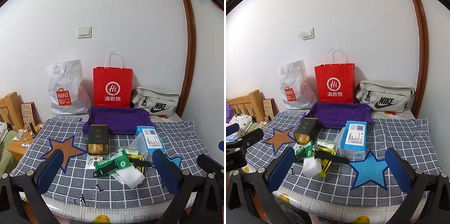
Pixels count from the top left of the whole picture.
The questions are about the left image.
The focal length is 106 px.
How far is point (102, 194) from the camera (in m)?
0.26
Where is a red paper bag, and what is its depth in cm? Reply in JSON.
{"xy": [112, 88], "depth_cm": 59.9}
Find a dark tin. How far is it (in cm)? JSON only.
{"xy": [98, 139], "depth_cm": 38.3}
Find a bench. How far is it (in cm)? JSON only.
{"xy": [187, 137], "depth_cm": 47.1}
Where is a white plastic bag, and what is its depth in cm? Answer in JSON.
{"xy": [66, 89], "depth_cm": 50.9}
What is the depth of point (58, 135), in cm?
47.1
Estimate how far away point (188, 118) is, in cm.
69.8
